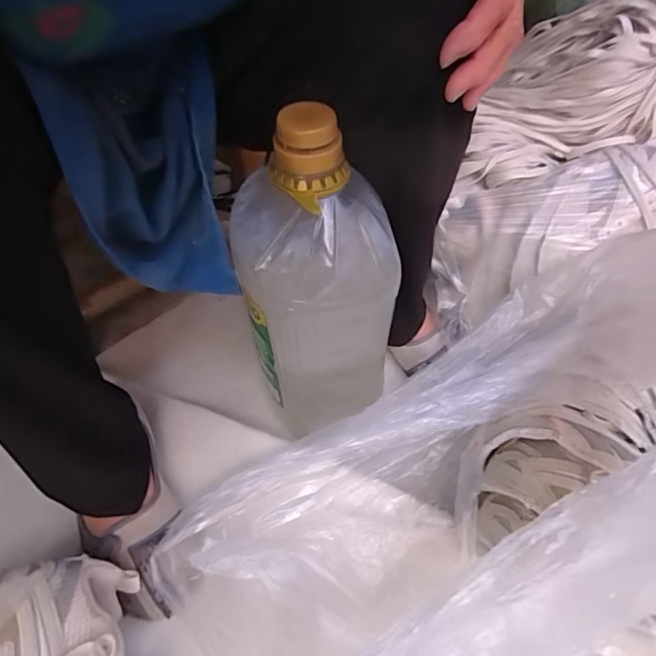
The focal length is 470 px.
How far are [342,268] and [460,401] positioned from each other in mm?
175

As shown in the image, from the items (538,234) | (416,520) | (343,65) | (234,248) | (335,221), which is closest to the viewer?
(343,65)

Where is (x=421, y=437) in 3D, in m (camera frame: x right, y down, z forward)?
(0.088, 0.104, 0.445)

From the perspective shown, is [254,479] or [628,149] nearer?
[254,479]

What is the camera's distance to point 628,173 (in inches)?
20.02

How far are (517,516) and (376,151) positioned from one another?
0.303 m

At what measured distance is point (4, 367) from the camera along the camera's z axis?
1.005ft

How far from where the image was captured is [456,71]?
284 millimetres

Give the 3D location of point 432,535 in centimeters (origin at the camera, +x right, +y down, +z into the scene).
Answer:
(9.2, 18.2, 41.1)

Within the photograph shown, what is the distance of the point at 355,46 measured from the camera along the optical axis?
0.281 metres

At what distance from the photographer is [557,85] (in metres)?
0.557

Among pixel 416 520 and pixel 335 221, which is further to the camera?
pixel 416 520

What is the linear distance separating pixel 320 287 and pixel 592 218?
13.75 inches

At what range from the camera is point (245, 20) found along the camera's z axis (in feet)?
1.055

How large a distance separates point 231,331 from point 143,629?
33.4cm

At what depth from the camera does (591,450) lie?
14.56 inches

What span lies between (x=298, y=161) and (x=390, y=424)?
0.241 m

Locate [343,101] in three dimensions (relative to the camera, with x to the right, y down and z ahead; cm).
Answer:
(1.0, -15.0, 31.0)

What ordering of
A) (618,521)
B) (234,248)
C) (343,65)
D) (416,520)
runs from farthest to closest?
(416,520)
(234,248)
(343,65)
(618,521)

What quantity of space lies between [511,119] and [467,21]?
355 millimetres

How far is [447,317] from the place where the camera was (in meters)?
0.566

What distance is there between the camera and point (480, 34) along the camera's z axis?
261 millimetres

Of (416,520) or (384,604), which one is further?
(416,520)
